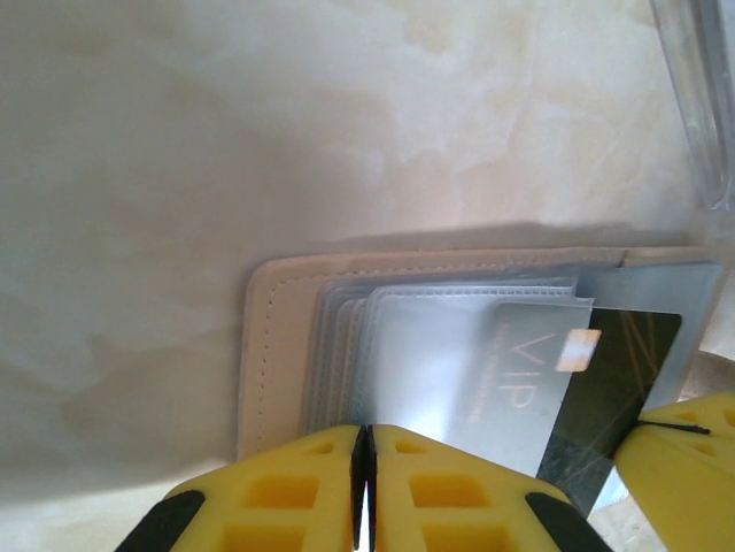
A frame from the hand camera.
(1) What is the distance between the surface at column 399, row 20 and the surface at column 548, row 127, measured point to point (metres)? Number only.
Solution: 0.042
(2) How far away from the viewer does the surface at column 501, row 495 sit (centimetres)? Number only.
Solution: 6.3
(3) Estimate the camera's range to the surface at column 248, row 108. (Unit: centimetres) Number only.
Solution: 6.6
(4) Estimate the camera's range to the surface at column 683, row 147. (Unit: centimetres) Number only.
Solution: 12.1
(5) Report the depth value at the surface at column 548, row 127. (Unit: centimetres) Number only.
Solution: 9.4
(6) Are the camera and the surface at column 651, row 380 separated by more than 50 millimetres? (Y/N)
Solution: Y
